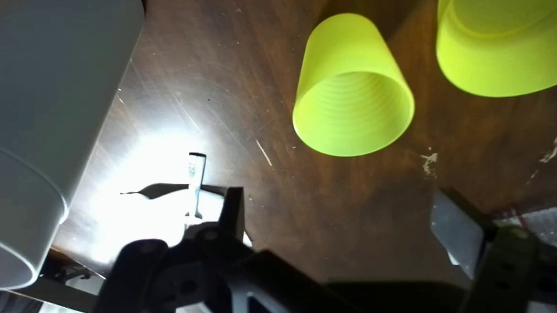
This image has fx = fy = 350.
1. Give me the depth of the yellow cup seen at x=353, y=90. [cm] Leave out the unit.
27.6
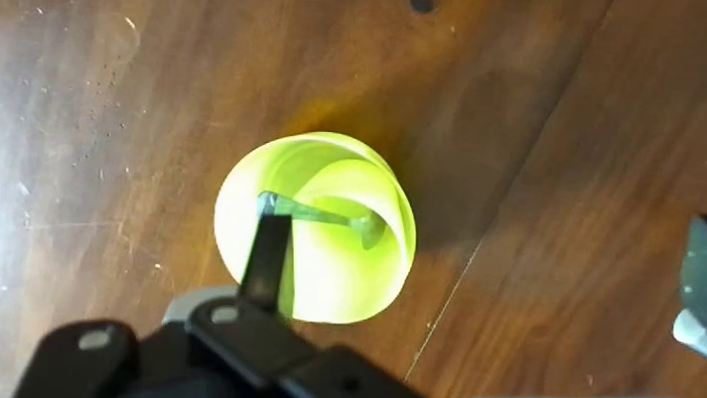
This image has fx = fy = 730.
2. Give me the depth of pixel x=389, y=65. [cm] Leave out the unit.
43.2
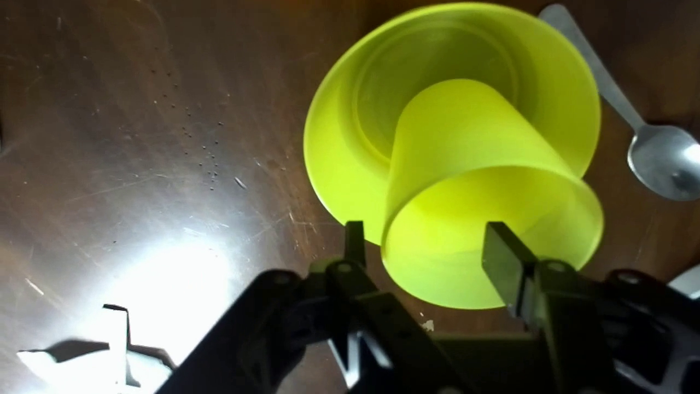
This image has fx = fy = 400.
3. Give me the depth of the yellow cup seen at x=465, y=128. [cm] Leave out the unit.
15.4
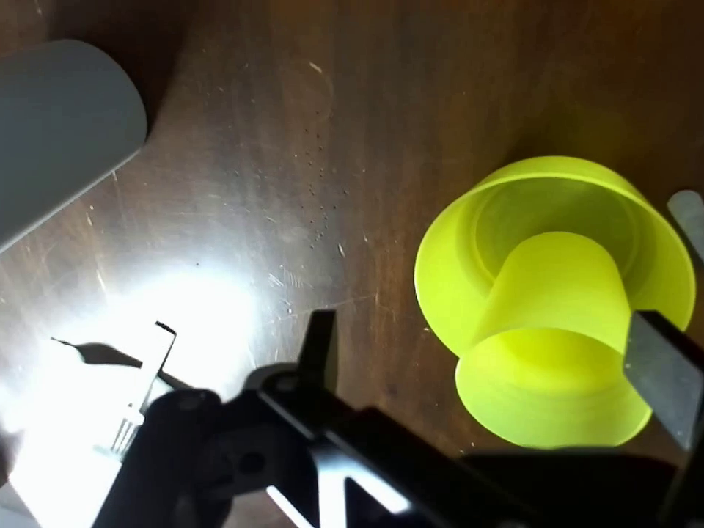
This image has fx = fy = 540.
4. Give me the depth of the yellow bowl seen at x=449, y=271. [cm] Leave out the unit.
27.8
